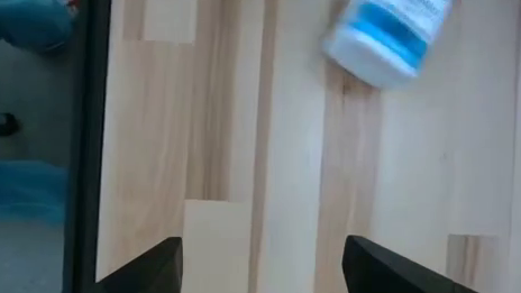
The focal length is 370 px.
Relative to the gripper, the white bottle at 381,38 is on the right.
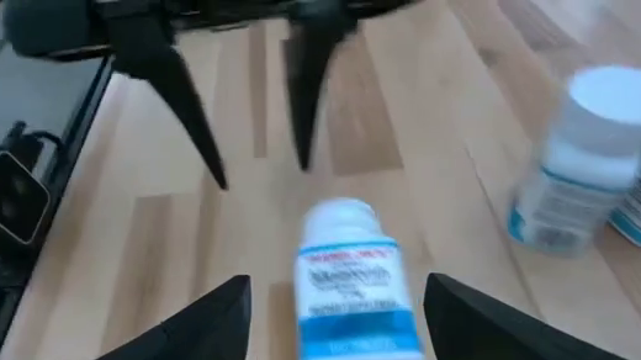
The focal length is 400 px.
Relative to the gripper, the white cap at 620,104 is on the right.
